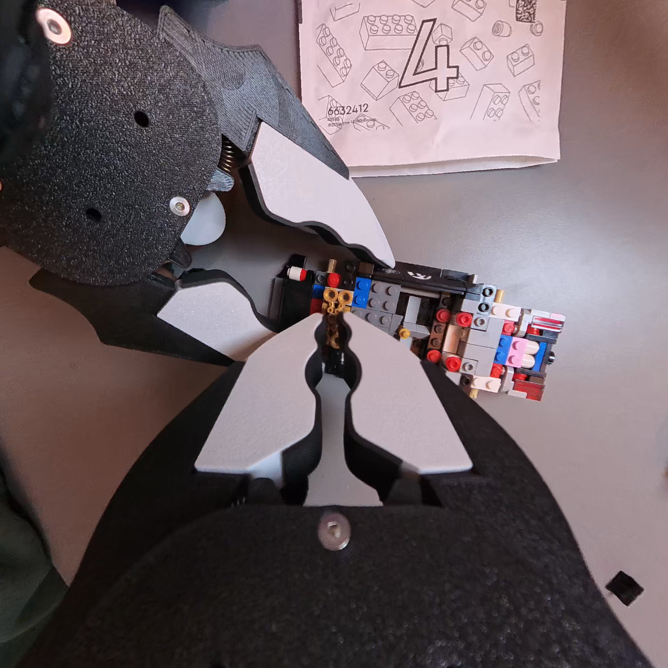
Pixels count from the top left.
Q: Guess how far the long multicoloured studded lego build near column 426, row 325 is from the lens. [inches]
A: 6.4 inches.
Q: does the camera sit more than 6 inches from the point at column 444, row 450
A: Nope.
Q: Tell me how far into the scene the point at column 143, row 549 sits, measured from the camera. [inches]
A: 2.0 inches.
Q: Tell which is farther away: the point at column 85, row 84 or the point at column 617, row 546.
A: The point at column 617, row 546.
Q: Depth estimate for the point at column 130, row 90, please. [inches]
A: 2.9 inches.
Q: What's the spatial distance between the long multicoloured studded lego build near column 426, row 325 and the point at column 143, row 549? [inches]
A: 5.8 inches.
Q: What distance separates the point at column 236, row 407 from the point at column 85, row 84? [inches]
A: 3.6 inches.
